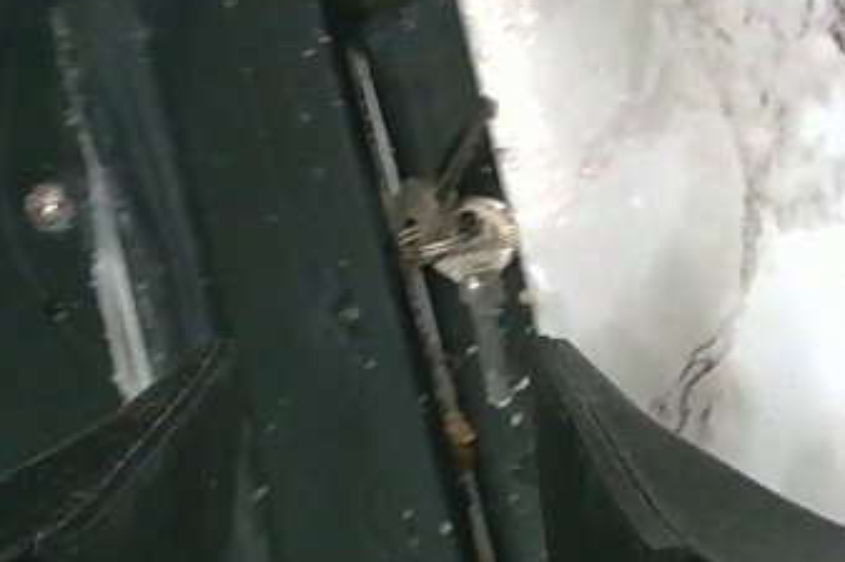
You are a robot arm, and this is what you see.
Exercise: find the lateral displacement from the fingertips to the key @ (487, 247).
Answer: right by 0.019m
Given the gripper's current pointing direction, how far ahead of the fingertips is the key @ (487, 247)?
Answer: approximately 0.045m
